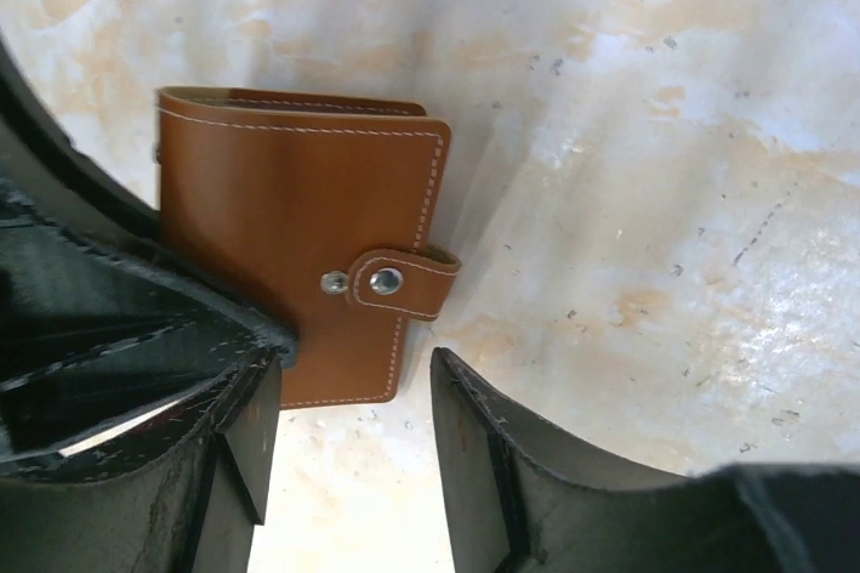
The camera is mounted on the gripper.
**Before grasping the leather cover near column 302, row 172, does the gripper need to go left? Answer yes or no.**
yes

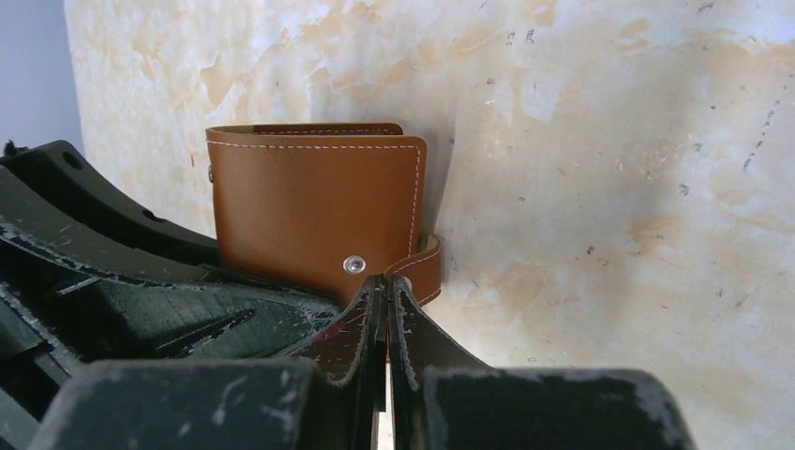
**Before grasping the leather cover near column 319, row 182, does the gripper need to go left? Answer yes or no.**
yes

